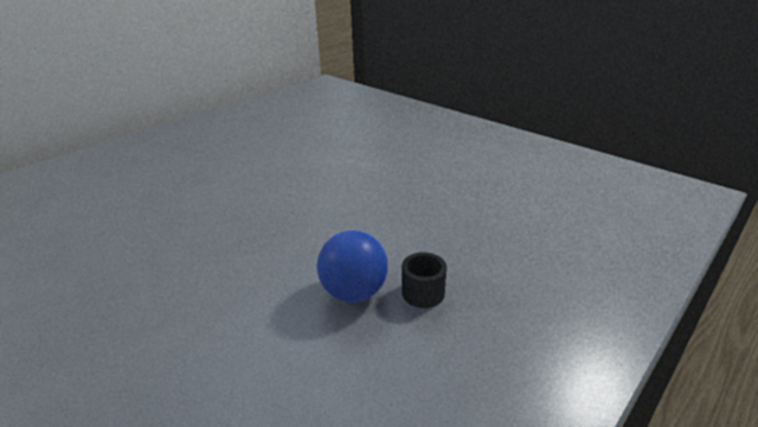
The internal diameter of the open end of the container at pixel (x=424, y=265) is 2.7 centimetres.
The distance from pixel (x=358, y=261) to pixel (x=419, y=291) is 5.5 centimetres.
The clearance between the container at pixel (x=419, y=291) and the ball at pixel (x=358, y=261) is 1.1 centimetres.
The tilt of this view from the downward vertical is 57 deg.
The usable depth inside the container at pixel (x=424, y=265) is 2.4 centimetres.
